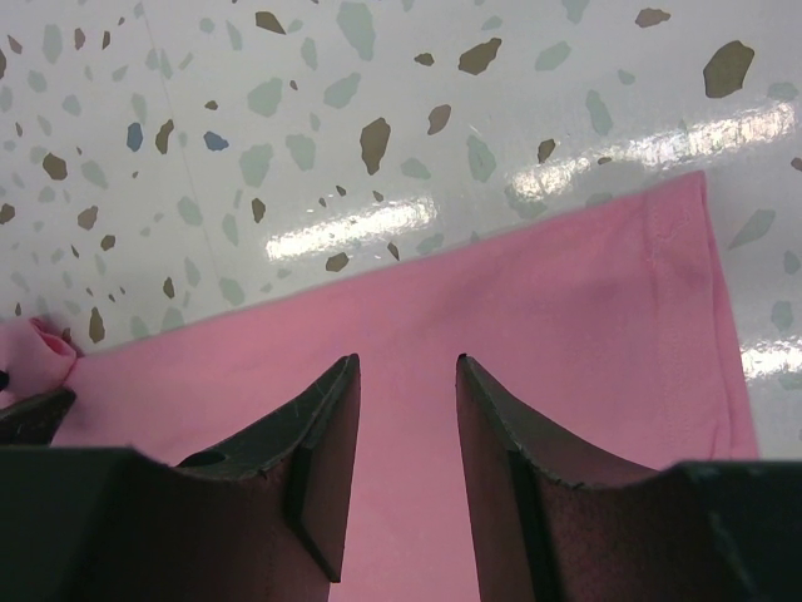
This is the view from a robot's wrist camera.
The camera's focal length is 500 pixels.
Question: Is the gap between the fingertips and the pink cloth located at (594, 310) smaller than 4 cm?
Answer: No

